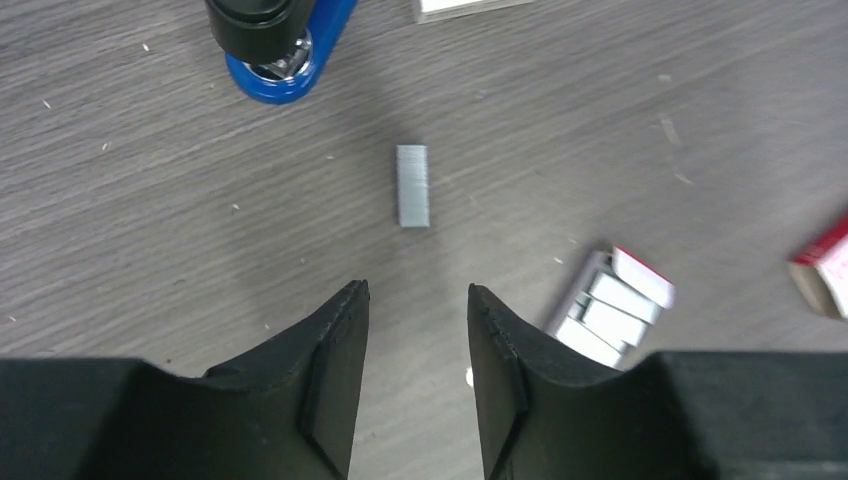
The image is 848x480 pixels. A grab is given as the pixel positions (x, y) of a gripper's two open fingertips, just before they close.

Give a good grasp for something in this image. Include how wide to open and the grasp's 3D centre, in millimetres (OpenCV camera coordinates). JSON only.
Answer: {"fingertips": [[561, 274], [652, 332]], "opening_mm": 59, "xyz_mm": [90, 30, 210]}

